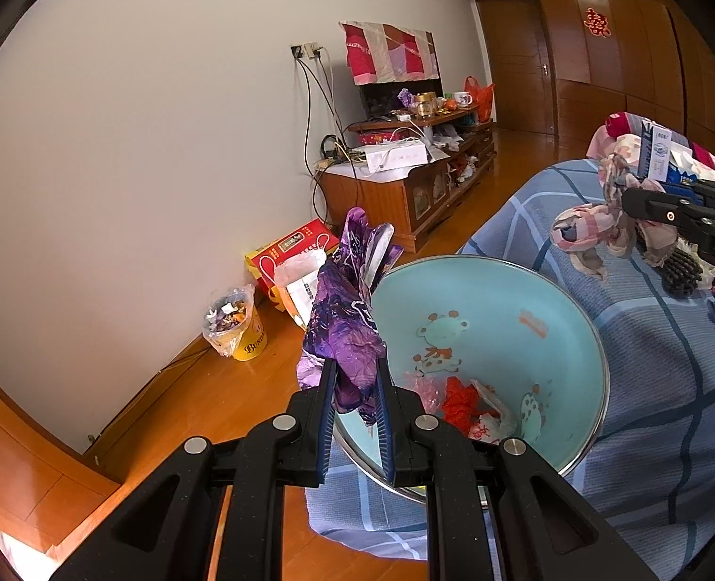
How far away from the viewer does point (352, 257) sit? Answer: About 0.182 m
i need the depth for point (151, 232) Answer: About 0.847 m
What depth does the camera see point (547, 90) at? Answer: About 2.350 m
camera to point (157, 508) distance pls Answer: About 0.040 m
Guess how far point (196, 131) is from the lens. Answer: About 0.854 m
distance camera point (330, 214) Answer: About 1.472 m
